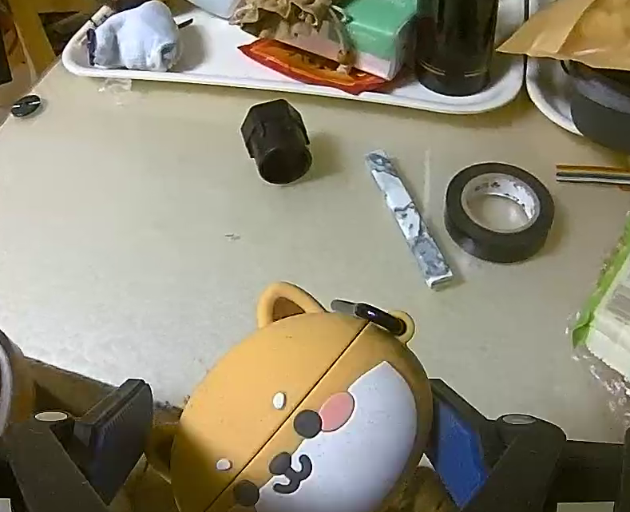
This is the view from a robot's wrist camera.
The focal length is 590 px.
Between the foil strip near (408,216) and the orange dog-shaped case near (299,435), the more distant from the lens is the foil strip.
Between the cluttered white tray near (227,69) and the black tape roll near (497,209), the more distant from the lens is the cluttered white tray.
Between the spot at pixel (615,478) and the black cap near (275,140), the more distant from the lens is the black cap near (275,140).
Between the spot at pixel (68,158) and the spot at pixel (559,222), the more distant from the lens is the spot at pixel (68,158).
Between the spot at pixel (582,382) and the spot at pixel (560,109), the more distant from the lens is the spot at pixel (560,109).
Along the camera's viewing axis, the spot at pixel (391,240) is 380 mm out.
